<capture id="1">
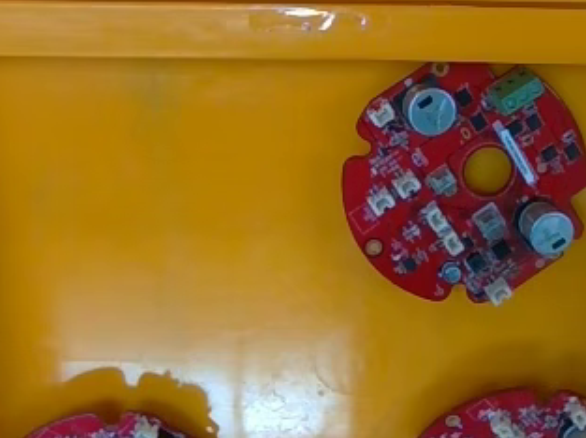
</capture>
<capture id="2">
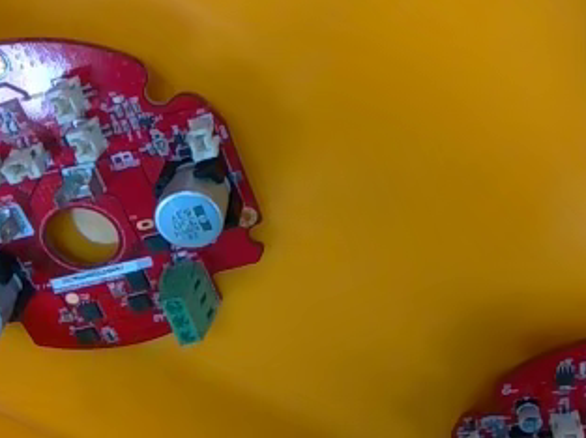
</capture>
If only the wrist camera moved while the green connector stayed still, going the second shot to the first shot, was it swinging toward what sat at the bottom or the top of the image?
The bottom
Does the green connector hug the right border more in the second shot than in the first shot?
No
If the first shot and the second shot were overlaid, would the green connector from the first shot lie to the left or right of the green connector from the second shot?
Right
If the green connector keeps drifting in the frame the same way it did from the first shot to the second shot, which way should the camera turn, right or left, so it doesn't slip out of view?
Left
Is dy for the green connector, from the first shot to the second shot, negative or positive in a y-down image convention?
Positive
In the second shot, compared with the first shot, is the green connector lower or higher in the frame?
Lower
